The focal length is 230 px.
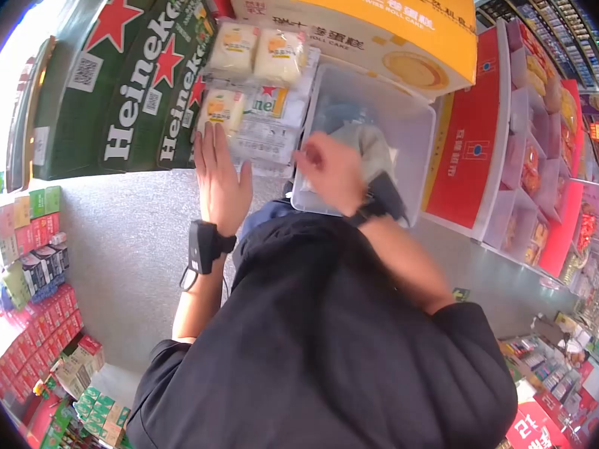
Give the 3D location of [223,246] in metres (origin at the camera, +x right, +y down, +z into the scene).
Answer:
(-0.107, 0.031, 0.310)

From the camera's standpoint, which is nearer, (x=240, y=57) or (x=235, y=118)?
(x=240, y=57)

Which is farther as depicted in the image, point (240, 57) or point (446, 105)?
point (446, 105)

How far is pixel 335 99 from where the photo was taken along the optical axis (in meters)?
0.534

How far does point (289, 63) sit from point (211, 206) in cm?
24.5

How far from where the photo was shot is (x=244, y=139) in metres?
0.372

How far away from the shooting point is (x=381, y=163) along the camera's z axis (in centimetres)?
46.5

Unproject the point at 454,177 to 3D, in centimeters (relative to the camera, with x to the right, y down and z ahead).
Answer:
(93.6, -29.1, 114.8)

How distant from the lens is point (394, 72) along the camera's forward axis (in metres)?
0.343

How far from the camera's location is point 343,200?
337 mm

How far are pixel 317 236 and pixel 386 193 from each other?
0.159 m

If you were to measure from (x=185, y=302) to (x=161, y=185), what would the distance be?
1.410 metres

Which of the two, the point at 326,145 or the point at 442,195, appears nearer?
the point at 326,145

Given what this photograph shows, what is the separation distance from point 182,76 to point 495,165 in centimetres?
126.6

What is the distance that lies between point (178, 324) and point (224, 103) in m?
0.377

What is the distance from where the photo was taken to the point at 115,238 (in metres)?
1.470

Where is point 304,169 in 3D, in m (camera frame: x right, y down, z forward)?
(0.007, -0.084, 0.345)

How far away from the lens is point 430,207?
1.299 meters

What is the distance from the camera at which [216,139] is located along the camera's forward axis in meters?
0.314

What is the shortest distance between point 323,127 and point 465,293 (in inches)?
92.38

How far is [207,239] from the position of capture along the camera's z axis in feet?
0.895
